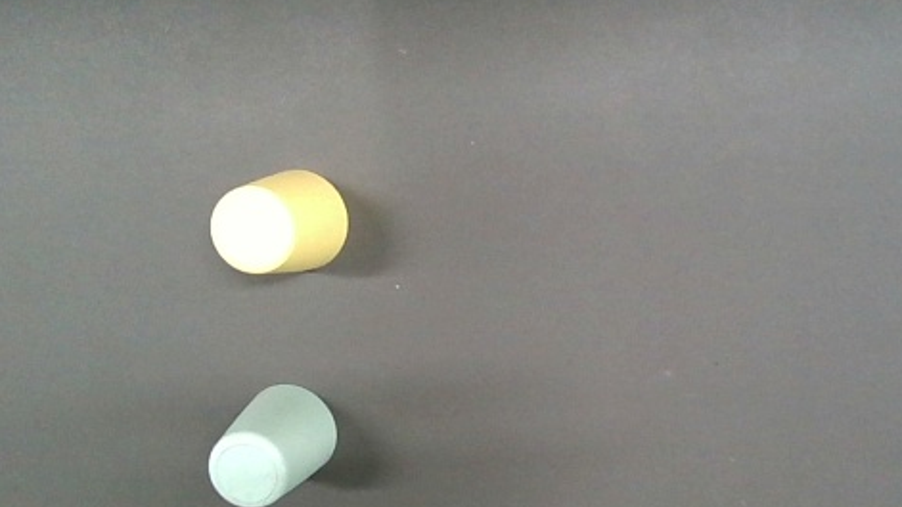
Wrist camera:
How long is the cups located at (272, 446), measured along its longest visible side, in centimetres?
10.2 centimetres.

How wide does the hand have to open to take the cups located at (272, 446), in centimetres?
6.6 centimetres.

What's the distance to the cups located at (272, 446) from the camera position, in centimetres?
50.8 centimetres.

